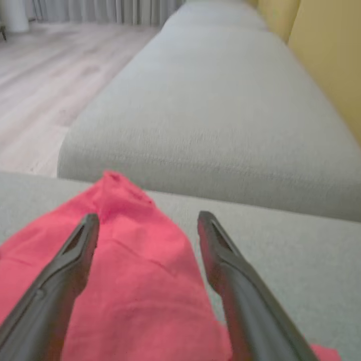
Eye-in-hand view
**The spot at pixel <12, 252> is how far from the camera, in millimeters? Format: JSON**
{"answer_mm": 132}

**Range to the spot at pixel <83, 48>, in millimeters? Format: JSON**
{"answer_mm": 2141}

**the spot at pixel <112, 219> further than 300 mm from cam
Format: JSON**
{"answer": false}

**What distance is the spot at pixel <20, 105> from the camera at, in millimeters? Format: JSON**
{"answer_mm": 1242}

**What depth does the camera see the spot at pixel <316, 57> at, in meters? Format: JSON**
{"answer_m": 0.848}

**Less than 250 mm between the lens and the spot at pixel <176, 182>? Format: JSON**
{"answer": false}

